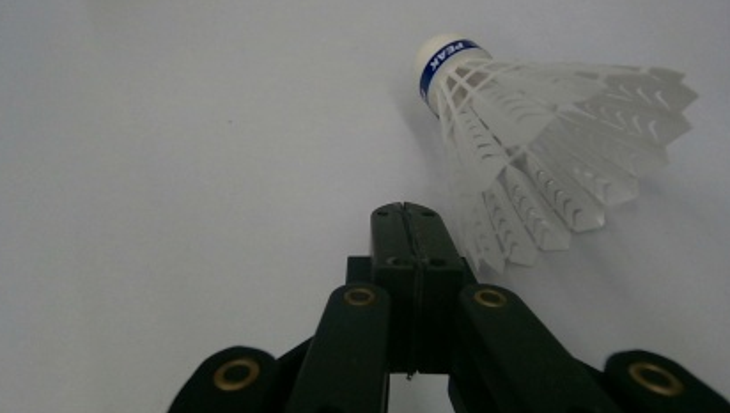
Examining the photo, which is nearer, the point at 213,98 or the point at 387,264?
the point at 387,264

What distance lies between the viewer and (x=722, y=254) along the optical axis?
113mm

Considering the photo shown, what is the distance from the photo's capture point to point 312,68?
0.162m

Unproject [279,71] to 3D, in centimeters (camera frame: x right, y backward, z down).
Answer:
(-3.7, -16.4, -5.8)

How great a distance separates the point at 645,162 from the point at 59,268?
202 millimetres

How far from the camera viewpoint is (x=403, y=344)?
75mm

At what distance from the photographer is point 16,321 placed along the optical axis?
0.139 metres

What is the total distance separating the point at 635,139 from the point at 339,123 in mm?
97

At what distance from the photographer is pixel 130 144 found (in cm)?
16.1

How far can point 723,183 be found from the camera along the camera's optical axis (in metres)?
0.120

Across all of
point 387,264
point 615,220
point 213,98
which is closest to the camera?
point 387,264

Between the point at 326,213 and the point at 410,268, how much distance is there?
6.7cm

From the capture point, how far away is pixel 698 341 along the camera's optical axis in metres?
0.106

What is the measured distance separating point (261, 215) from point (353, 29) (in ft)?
0.298

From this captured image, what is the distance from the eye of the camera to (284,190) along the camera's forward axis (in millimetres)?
142

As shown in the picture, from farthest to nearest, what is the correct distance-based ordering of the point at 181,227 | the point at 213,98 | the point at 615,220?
the point at 213,98 > the point at 181,227 > the point at 615,220

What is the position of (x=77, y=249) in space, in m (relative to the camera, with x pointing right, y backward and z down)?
(-0.111, -0.146, 0.016)

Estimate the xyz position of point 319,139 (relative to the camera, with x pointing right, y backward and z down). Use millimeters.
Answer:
(-17, -148, -26)

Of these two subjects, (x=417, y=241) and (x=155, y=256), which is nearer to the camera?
(x=417, y=241)

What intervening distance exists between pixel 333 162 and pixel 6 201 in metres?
0.141

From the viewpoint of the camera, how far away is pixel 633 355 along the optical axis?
0.185 ft

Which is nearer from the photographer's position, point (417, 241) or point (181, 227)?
point (417, 241)

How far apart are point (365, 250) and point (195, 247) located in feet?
0.205
